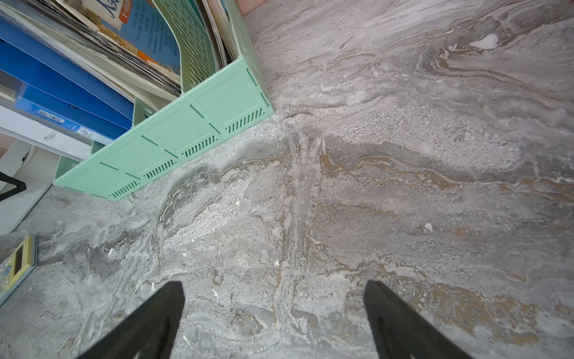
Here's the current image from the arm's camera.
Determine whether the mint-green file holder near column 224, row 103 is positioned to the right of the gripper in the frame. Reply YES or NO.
NO

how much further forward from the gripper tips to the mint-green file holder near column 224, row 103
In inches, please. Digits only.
8.0

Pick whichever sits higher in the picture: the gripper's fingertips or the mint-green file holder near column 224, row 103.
the mint-green file holder near column 224, row 103

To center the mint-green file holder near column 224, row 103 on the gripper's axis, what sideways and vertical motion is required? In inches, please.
2.6 to the left; 2.0 up

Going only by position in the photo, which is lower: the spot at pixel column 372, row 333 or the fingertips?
the spot at pixel column 372, row 333

